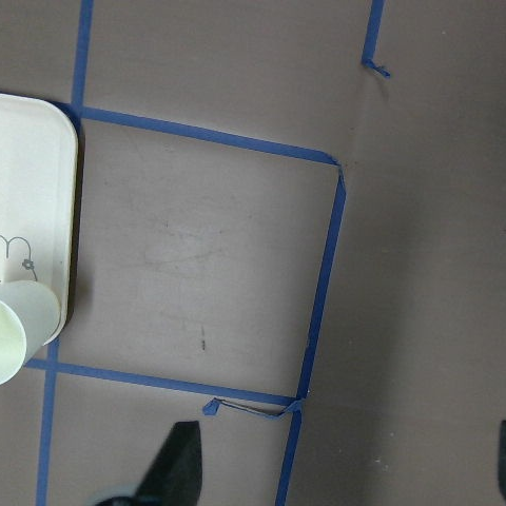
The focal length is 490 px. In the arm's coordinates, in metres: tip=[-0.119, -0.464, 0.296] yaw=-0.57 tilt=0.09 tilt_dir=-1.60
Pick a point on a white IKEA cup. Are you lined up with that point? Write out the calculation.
White IKEA cup: pixel (17, 311)
Where the gripper would land: (316, 259)
Offset right in the picture ≈ -0.235 m
Offset up in the picture ≈ -0.024 m
Picture right, in the arm's axes = (cos(yaw), sin(yaw)) = (cos(-0.57), sin(-0.57)) = (0.842, -0.540)
Picture up, in the arm's axes = (-sin(yaw), cos(yaw)) = (0.540, 0.842)
Move = offset right × picture right + offset up × picture up = -0.235 × (0.842, -0.540) + (-0.024) × (0.540, 0.842) = (-0.211, 0.107) m
New position = tip + move = (-0.119, -0.464) + (-0.211, 0.107) = (-0.330, -0.357) m
Length of the move = √((-0.211)² + 0.107²) = 0.237 m
Lined up (within 0.02 m)? 0.237 ≥ 0.02, so no
